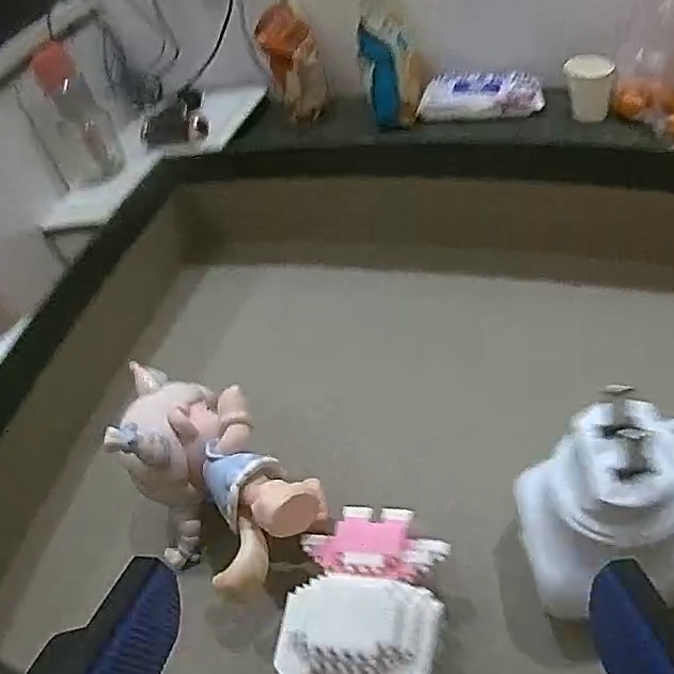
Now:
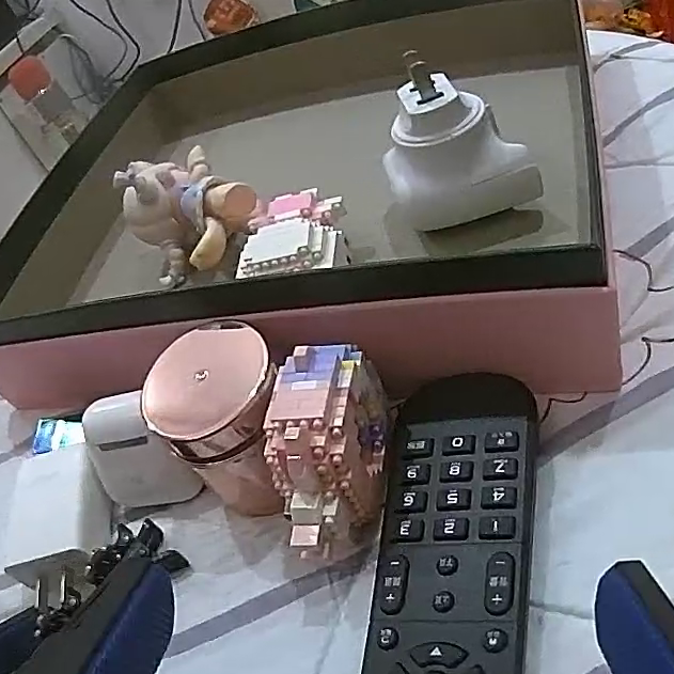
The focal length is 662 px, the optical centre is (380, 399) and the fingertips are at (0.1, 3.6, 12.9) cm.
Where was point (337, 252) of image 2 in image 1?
[433, 649]
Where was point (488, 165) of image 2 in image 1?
out of view
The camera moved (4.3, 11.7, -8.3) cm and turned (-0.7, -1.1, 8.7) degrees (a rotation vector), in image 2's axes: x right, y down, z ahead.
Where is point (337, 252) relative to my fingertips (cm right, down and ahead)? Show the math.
Match in image 1: (433, 649)
Lens distortion: large, but it has little effect on this depth
Corrected for the turn = (433, 649) rotated by (0.7, 1.1, -8.7) degrees = (482, 629)
Disparity in y = 629 - 252 = 377 px
Pixels from centre = 629 - 399 = 230 px
Depth = (focal length * move down - pixels from centre * move ahead) / disparity = (662 * 11.7 - 230 * (-8.3)) / 377 = (7745.4 - (-1909)) / 377 = 9654.4 / 377 = 25.6 cm
Right of the camera = (x - centre x) * depth / focal length = (337 - 380) * 25.6 / 662 = -1.7 cm
Down from the camera = (y - centre y) * depth / focal length = (252 - 399) * 25.6 / 662 = -5.7 cm
Offset = (right, down, depth) - fingertips = (-1.7, -5.7, 25.6) - (0.1, 3.6, 12.9) = (-1.8, -9.3, 12.7) cm
Between the fingers? no
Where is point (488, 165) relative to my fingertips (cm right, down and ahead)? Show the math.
Match in image 1: out of view, so can't triangulate
Depth by eye ≈ 23.7 cm
Right of the camera ≈ 4.1 cm
Down from the camera ≈ -8.9 cm
Offset = (right, down, depth) - fingertips = (4.1, -8.9, 23.7) - (0.1, 3.6, 12.9) = (4.0, -12.5, 10.8) cm
Between the fingers? no
